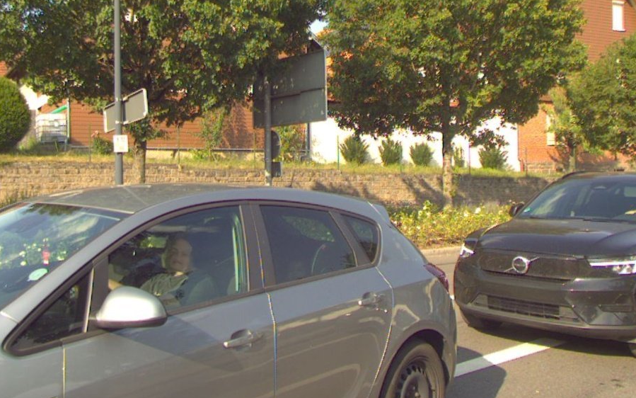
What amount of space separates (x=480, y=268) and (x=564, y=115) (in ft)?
100

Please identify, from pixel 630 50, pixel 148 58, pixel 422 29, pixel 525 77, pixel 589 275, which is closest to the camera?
pixel 589 275

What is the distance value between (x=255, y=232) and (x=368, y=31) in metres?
15.9

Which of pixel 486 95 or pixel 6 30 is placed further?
pixel 486 95

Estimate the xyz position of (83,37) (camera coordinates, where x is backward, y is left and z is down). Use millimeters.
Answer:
(-14693, 5101, -3388)

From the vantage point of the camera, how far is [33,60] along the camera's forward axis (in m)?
13.0

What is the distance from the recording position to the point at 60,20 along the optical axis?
12119mm

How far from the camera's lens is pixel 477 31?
18.6m

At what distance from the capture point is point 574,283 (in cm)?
633

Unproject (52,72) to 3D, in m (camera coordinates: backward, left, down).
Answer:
(-12.95, 5.12, -2.34)

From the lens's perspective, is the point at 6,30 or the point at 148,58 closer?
the point at 6,30

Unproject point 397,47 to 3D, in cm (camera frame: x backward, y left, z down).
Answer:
(-1703, -182, -346)

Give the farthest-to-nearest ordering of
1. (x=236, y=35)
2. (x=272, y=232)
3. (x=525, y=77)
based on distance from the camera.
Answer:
(x=525, y=77) → (x=236, y=35) → (x=272, y=232)

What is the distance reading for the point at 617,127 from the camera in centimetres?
2629

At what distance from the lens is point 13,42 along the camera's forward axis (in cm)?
1249

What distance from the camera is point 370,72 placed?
1767 cm

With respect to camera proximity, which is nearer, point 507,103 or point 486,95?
point 486,95

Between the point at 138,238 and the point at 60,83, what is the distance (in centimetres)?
1144

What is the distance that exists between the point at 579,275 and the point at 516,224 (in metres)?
0.81

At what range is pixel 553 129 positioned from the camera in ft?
122

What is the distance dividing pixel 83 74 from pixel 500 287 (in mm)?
9523

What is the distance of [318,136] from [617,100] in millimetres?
11258

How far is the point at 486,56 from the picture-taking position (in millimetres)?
18676
